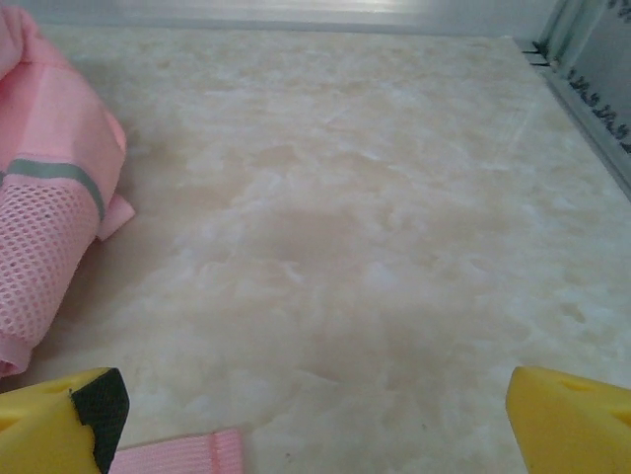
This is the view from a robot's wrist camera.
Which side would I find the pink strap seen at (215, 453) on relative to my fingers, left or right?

left

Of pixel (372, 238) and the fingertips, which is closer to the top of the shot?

pixel (372, 238)

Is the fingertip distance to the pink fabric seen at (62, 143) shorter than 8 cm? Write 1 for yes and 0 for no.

0

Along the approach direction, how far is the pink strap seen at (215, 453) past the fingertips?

4.1 cm

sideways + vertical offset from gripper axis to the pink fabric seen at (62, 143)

12.6 cm left, 3.3 cm up

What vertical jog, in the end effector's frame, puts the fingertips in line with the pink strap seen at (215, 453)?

8.2 cm down

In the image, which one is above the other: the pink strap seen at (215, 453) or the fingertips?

the fingertips

